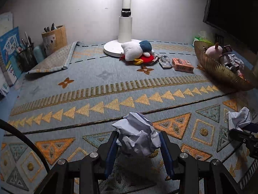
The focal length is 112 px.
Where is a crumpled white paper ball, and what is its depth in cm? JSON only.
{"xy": [136, 134], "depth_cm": 9.9}
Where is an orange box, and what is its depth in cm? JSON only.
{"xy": [182, 65], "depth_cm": 27.4}
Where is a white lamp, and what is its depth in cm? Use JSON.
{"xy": [125, 37], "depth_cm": 34.3}
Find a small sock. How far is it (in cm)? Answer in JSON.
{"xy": [164, 62], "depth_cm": 29.2}
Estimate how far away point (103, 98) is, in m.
0.20
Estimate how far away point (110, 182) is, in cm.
11.1
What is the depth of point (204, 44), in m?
0.35
